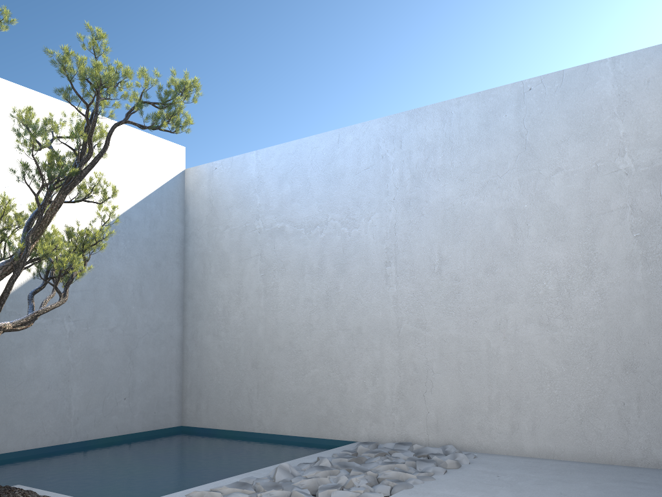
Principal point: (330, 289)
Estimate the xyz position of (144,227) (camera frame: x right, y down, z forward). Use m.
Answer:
(-1.87, -0.63, 5.75)

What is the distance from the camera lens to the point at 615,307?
12.5ft

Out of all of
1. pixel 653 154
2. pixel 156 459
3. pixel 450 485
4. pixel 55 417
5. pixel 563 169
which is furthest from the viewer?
pixel 55 417

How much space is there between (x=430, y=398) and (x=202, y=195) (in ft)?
10.7

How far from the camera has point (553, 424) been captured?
13.0 feet

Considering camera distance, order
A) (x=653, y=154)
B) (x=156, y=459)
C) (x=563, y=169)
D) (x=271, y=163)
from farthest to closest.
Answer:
(x=271, y=163), (x=156, y=459), (x=563, y=169), (x=653, y=154)

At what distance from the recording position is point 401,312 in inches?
184

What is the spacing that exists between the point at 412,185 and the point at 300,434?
239cm

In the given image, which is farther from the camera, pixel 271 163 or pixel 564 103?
pixel 271 163

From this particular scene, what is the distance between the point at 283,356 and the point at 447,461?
206 cm

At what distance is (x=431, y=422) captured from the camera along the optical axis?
4.46 meters

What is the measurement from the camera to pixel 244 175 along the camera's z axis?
5.76 m

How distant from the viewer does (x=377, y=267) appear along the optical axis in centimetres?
483

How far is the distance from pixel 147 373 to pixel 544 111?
426 centimetres

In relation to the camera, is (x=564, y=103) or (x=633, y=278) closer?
(x=633, y=278)

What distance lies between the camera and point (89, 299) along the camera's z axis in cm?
518

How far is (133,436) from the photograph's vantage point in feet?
18.0

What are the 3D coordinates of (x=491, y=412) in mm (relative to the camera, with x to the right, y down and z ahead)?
(1182, 900, 4206)

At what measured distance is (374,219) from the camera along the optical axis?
4.88 meters

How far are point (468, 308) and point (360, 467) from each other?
1505mm

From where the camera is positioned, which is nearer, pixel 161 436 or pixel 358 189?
pixel 358 189

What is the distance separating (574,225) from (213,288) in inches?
138

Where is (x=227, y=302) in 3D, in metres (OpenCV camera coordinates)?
(-1.04, 0.13, 5.75)
